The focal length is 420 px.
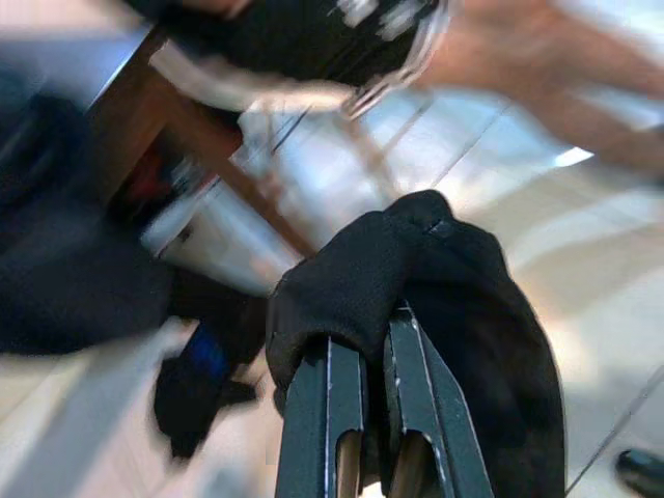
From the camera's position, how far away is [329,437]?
2.38 inches

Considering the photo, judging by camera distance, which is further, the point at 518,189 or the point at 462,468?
the point at 518,189

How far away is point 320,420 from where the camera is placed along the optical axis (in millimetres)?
63

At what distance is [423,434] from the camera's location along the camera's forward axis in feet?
0.203

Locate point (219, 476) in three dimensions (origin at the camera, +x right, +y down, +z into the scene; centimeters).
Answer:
(-24.2, 47.7, 87.8)

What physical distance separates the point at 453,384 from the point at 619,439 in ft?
2.645

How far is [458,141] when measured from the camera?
1097mm

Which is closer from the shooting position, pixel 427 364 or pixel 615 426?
pixel 427 364

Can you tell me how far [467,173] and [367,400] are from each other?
104.1cm

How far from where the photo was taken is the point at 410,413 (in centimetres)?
6.4

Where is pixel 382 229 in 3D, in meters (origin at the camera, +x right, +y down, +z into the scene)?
(0.012, -0.004, 0.105)

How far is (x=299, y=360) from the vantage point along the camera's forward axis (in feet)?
0.259

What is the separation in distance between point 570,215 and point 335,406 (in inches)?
38.19

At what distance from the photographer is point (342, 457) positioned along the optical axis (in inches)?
2.39

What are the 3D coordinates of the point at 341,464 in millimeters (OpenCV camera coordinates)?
(1, 31, 61)

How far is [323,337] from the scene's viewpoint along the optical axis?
7.8 centimetres

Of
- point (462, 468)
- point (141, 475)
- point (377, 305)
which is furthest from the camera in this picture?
point (141, 475)

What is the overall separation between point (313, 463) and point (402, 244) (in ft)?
0.190

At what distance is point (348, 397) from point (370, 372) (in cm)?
1.1

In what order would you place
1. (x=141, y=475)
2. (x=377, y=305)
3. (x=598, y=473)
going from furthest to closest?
1. (x=141, y=475)
2. (x=598, y=473)
3. (x=377, y=305)

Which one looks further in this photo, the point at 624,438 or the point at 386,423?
the point at 624,438

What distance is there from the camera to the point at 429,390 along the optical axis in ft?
0.224
